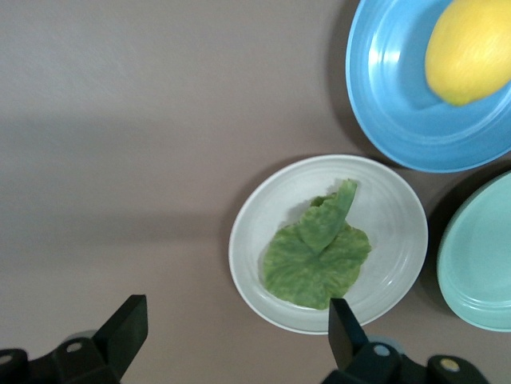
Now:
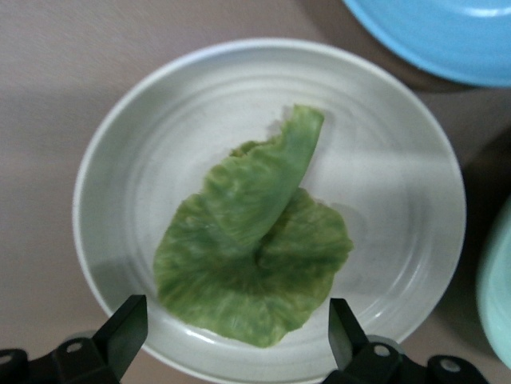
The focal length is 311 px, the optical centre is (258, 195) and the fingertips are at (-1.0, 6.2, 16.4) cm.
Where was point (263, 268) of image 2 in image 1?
[322, 263]
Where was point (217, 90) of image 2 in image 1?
[303, 172]
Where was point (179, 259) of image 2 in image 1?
[277, 260]
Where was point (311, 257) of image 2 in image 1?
[348, 256]
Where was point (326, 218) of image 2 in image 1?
[357, 234]
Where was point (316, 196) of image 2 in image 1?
[350, 223]
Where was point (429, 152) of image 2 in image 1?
[408, 202]
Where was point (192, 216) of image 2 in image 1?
[284, 236]
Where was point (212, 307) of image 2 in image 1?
[291, 288]
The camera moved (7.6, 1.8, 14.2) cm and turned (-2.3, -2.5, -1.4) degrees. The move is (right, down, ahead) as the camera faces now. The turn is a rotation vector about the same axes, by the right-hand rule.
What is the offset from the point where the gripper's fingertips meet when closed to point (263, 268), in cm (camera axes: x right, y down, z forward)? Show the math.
Same point in image 1: (322, 263)
Lens distortion: small
Corrected for the turn = (322, 263) rotated by (2.3, 2.5, 1.4) degrees = (334, 252)
Parallax in x = 334 − 263 = 71 px
Pixels from centre = 334 − 258 = 76 px
Depth = (focal length × move right − pixels from centre × move ahead) / parallax = (311 × 7.6 − 76 × 14.2) / 71 = (2363.6 − 1079.2) / 71 = 1284.4 / 71 = 18.1 cm
Right of the camera = (x − centre x) × depth / focal length = (263 − 258) × 18.1 / 311 = 0.3 cm
Down from the camera = (y − centre y) × depth / focal length = (268 − 195) × 18.1 / 311 = 4.2 cm
Offset = (right, down, depth) − fingertips = (0.3, 4.2, 18.1) − (-1.0, 6.2, 16.4) = (1.3, -2.0, 1.7) cm
Between the fingers? no
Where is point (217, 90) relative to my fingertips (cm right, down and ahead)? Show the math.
Same point in image 1: (303, 172)
Lens distortion: small
Corrected for the turn = (303, 172) rotated by (2.3, 2.5, 1.4) degrees = (318, 160)
Parallax in x = 318 − 217 = 101 px
Pixels from centre = 318 − 258 = 60 px
Depth = (focal length × move right − pixels from centre × move ahead) / parallax = (311 × 7.6 − 60 × 14.2) / 101 = (2363.6 − 852) / 101 = 1511.6 / 101 = 15.0 cm
Right of the camera = (x − centre x) × depth / focal length = (217 − 258) × 15.0 / 311 = -2.0 cm
Down from the camera = (y − centre y) × depth / focal length = (90 − 195) × 15.0 / 311 = -5.1 cm
Offset = (right, down, depth) − fingertips = (-2.0, -5.1, 15.0) − (-1.0, 6.2, 16.4) = (-1.0, -11.3, -1.4) cm
Between the fingers? no
